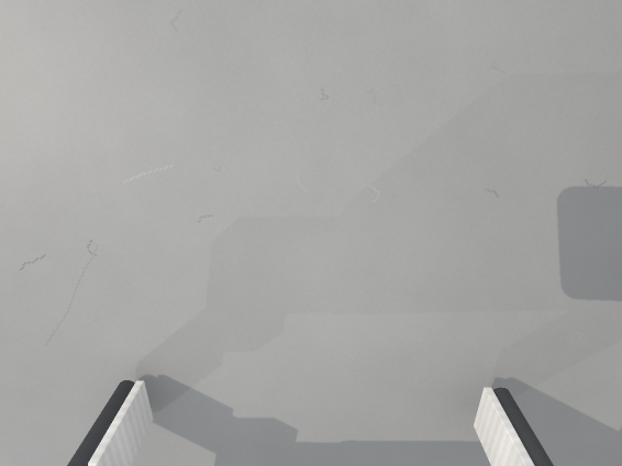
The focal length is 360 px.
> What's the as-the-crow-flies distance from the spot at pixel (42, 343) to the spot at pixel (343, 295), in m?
0.093
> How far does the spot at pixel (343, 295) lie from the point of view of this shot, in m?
0.109
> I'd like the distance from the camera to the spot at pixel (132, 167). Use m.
0.100
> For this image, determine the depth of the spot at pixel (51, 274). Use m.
0.106
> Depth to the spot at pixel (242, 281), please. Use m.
0.107
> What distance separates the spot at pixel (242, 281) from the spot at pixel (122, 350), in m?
0.044
